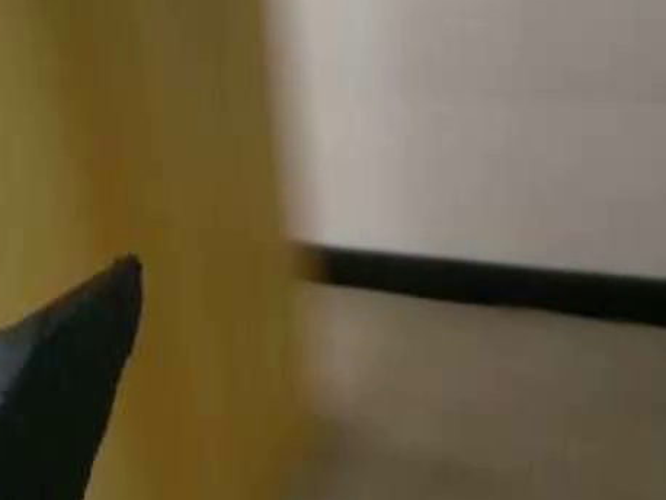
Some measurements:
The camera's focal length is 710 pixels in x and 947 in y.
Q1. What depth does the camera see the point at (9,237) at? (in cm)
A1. 49.7 centimeters, roughly.

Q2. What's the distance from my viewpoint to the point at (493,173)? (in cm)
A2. 99.7 centimeters from the camera.

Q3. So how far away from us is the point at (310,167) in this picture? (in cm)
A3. Approximately 110.9 centimeters.

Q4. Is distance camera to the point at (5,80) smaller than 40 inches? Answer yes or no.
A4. Yes

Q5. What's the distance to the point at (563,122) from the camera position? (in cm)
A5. 93.5 centimeters.

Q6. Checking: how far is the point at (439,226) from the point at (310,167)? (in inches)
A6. About 8.4 inches.

